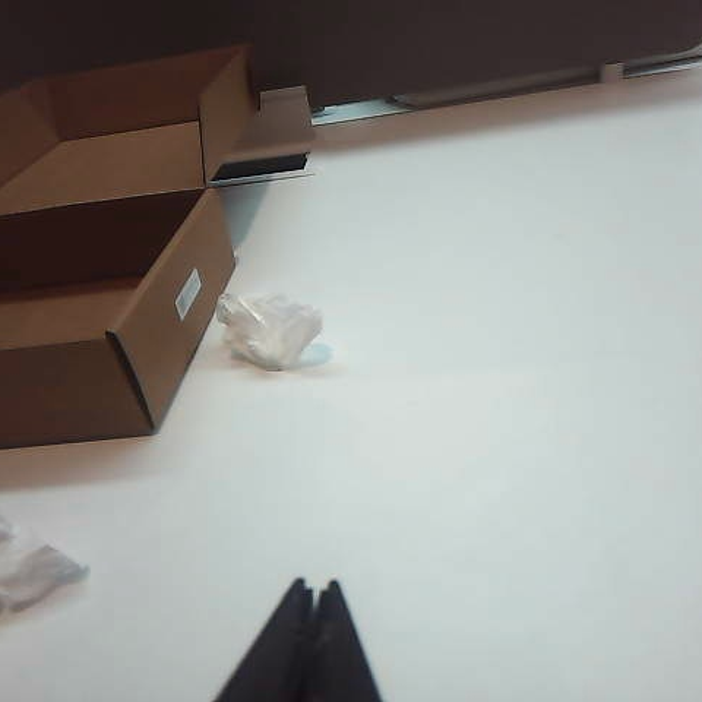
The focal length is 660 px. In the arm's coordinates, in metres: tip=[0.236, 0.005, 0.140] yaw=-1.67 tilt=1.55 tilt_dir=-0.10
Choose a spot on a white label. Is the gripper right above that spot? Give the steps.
White label: at (190, 288)
Going straight down, the gripper lands: below the picture
Offset right in the picture ≈ -0.125 m
Offset up in the picture ≈ 0.295 m
Picture right, in the arm's axes = (cos(yaw), sin(yaw)) = (cos(-1.67), sin(-1.67)) = (-0.099, -0.995)
Picture up, in the arm's axes = (-sin(yaw), cos(yaw)) = (0.995, -0.099)
Move = offset right · picture right + offset up · picture up = -0.125 · (-0.099, -0.995) + 0.295 · (0.995, -0.099) = (0.306, 0.095) m
Goal = tip + move = (0.236, 0.005) + (0.306, 0.095) = (0.542, 0.100) m
Distance to move = √(0.306² + 0.095²) = 0.320 m
Lined up (within 0.02 m)? 0.320 ≥ 0.02, so no
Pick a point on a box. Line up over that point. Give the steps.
Box: at (57, 307)
Going straight down, the gripper lands: below the picture
Offset right in the picture ≈ -0.246 m
Offset up in the picture ≈ 0.350 m
Picture right, in the arm's axes = (cos(yaw), sin(yaw)) = (cos(-1.67), sin(-1.67)) = (-0.099, -0.995)
Picture up, in the arm's axes = (-sin(yaw), cos(yaw)) = (0.995, -0.099)
Move = offset right · picture right + offset up · picture up = -0.246 · (-0.099, -0.995) + 0.350 · (0.995, -0.099) = (0.373, 0.210) m
Goal = tip + move = (0.236, 0.005) + (0.373, 0.210) = (0.609, 0.215) m
Distance to move = √(0.373² + 0.210²) = 0.428 m
Lined up before the move (within 0.02 m)? 0.428 ≥ 0.02, so no
